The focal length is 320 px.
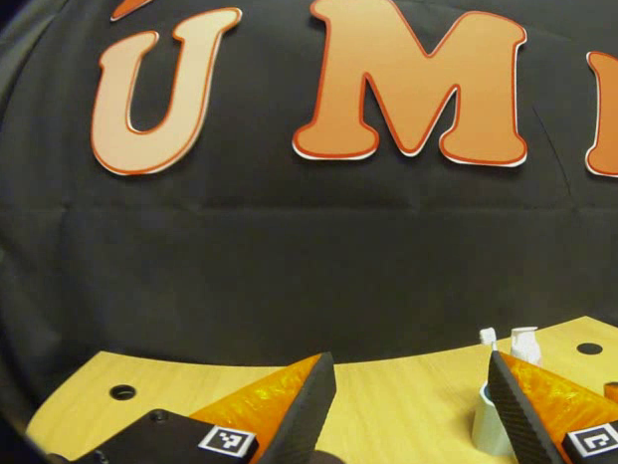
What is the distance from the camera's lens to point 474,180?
1.453 feet

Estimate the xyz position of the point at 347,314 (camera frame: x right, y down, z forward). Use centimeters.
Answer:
(5.7, 15.0, 49.7)

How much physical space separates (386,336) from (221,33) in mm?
634

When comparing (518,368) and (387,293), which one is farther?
(387,293)

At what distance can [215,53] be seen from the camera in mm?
420

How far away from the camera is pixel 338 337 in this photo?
0.51 meters

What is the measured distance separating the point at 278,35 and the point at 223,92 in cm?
12.9

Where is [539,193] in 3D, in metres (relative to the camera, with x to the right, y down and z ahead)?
(0.390, -0.077, 0.437)

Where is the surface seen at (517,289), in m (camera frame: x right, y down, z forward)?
(0.373, 0.125, 0.480)

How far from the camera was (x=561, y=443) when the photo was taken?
1.91 inches

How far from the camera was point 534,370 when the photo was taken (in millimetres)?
94

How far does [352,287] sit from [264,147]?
0.27 m

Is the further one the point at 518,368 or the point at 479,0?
the point at 479,0

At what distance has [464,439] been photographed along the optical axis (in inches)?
11.93

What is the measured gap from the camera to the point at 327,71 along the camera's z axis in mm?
416

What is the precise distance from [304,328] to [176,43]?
57.8 cm

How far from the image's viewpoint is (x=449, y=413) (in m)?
0.36

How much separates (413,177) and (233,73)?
13.23 inches

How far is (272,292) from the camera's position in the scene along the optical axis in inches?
19.31

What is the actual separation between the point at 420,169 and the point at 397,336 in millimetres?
317
